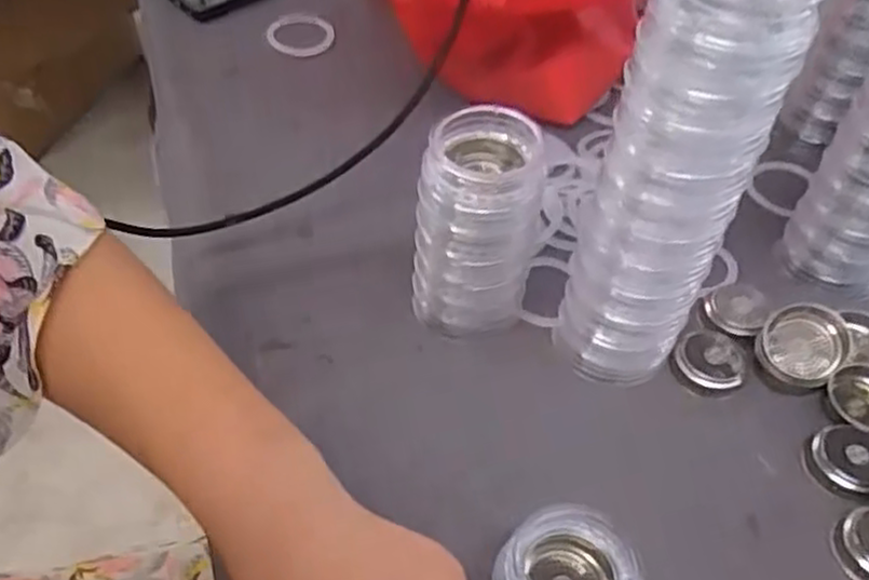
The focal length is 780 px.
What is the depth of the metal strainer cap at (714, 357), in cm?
46.7
